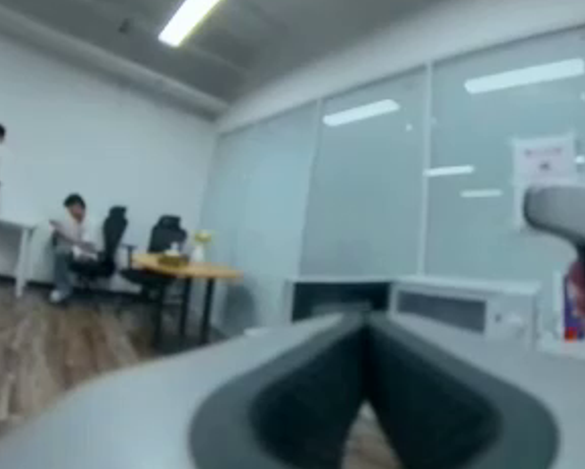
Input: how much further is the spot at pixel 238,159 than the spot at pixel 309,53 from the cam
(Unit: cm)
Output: 75
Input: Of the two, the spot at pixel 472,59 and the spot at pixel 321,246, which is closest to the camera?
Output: spot at pixel 472,59
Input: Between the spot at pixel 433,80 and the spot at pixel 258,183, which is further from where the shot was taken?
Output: spot at pixel 258,183
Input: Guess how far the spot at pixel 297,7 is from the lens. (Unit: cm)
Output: 270
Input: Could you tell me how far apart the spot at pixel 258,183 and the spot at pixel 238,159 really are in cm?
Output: 61
